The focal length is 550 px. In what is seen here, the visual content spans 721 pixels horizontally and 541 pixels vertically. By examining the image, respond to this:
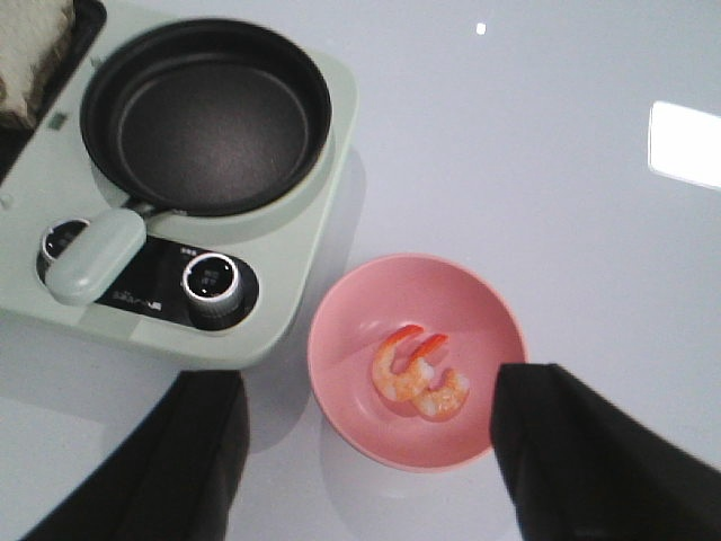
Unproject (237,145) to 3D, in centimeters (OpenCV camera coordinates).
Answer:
(-8.6, -7.9, 39.7)

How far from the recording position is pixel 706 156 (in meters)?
0.511

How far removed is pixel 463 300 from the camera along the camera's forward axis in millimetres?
368

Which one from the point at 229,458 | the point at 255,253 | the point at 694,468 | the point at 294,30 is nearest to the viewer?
the point at 694,468

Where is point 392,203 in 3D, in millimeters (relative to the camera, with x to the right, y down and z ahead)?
(29, -44, 452)

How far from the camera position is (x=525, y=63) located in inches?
21.58

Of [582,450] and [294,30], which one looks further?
[294,30]

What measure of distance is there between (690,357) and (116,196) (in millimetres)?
420

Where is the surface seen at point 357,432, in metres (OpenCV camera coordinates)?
(0.000, 0.106, 0.338)

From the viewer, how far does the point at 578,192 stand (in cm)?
47.7

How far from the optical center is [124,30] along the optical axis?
43.5 cm

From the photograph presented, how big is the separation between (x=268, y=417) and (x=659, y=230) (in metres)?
0.349

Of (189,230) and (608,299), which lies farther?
(608,299)

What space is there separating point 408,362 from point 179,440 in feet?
0.946

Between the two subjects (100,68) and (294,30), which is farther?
(294,30)

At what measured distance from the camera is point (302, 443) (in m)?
0.359

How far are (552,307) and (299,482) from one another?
0.223 meters

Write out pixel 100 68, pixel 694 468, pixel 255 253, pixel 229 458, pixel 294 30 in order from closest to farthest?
1. pixel 694 468
2. pixel 229 458
3. pixel 255 253
4. pixel 100 68
5. pixel 294 30

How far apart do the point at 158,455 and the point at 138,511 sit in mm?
12

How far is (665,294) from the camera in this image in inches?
17.16

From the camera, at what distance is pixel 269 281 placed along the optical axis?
345 mm

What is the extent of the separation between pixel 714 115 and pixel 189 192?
0.494 meters

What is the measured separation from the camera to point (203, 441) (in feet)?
0.292
